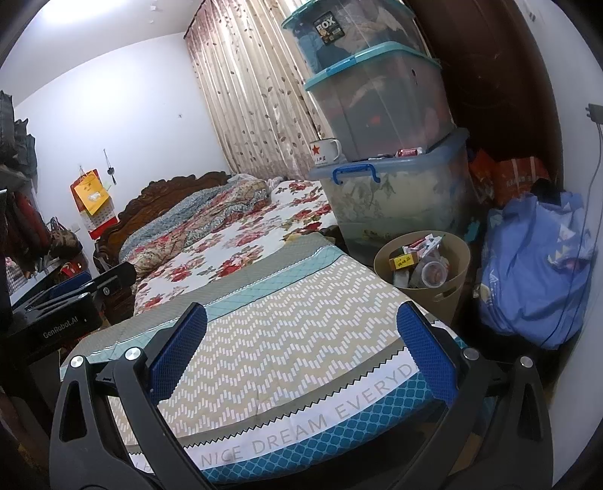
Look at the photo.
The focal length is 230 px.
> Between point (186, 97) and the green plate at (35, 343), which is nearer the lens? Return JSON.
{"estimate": null}
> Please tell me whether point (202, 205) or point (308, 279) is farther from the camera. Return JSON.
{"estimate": "point (202, 205)"}
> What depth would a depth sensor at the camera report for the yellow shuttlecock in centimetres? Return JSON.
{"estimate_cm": null}
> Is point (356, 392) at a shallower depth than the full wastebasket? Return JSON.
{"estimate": true}
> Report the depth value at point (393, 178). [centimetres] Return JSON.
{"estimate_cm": 55}
